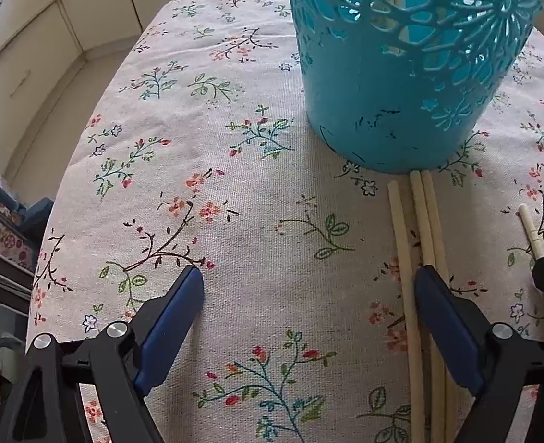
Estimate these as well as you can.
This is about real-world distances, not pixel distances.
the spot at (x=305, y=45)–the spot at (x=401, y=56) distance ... 4.8 centimeters
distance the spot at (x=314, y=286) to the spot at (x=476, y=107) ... 10.5 centimeters
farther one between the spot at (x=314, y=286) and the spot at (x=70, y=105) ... the spot at (x=70, y=105)
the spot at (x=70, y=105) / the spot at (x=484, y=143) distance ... 133.3 centimeters
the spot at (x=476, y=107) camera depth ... 9.8 centimeters
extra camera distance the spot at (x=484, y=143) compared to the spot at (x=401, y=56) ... 6.3 centimeters
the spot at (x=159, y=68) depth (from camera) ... 20.7 centimeters
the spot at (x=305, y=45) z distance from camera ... 11.1 centimeters
